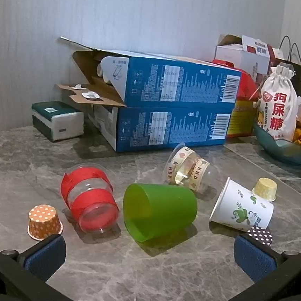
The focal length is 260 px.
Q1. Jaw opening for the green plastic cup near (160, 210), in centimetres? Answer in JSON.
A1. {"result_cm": 9.6}

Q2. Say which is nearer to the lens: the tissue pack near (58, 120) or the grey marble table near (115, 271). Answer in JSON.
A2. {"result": "grey marble table"}

